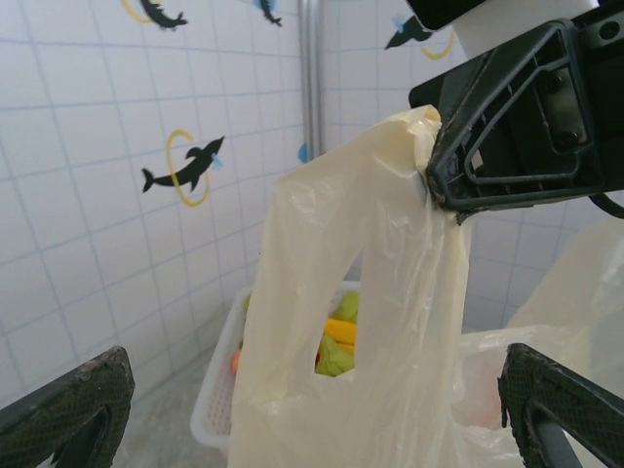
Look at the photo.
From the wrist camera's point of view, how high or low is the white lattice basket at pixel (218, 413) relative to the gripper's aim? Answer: A correction of 34.8 centimetres down.
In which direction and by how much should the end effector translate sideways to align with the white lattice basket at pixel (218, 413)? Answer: Close to 11.9 centimetres to the left.
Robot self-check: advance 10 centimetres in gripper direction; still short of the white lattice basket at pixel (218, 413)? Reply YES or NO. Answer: YES
